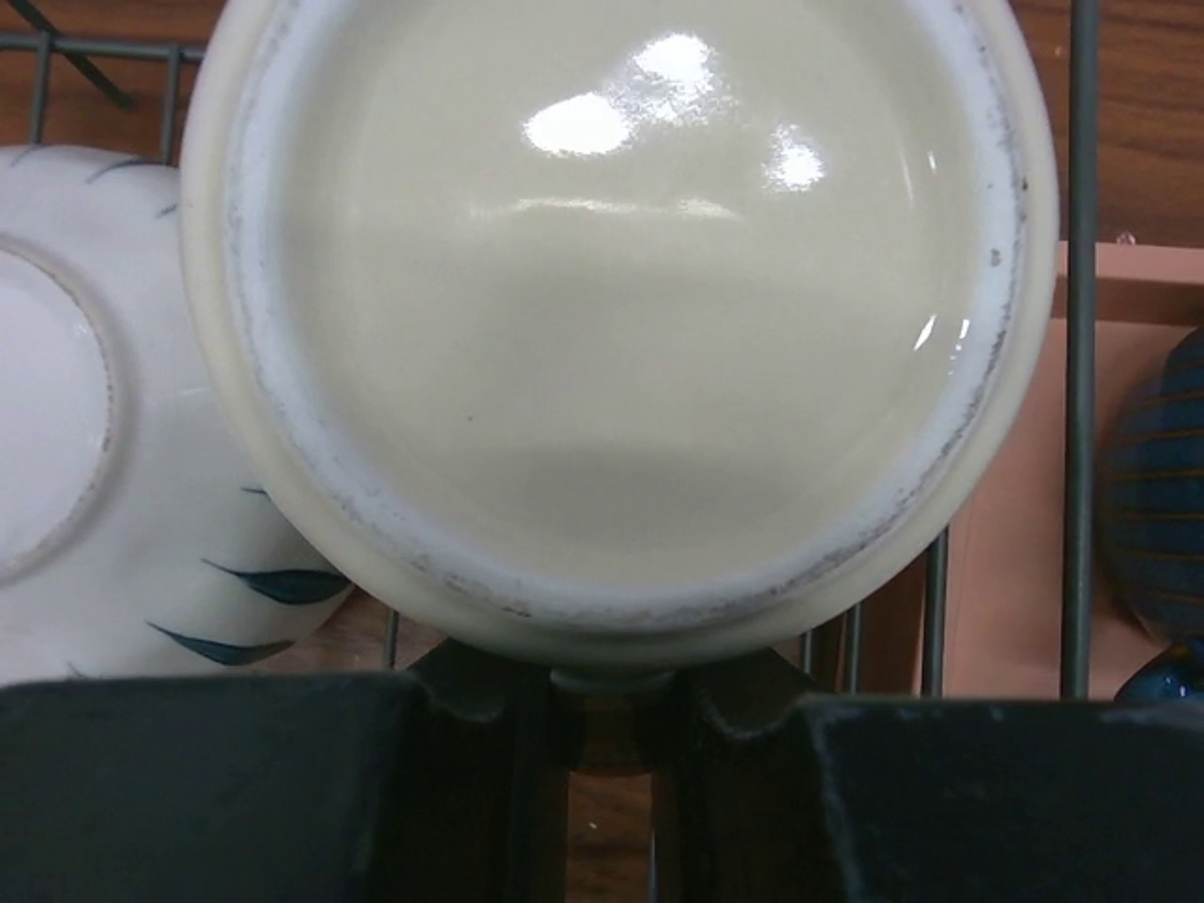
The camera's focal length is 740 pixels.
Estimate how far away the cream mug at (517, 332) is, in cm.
7.9
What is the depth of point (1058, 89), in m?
0.193
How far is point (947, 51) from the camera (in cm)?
7.6
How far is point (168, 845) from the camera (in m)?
0.030
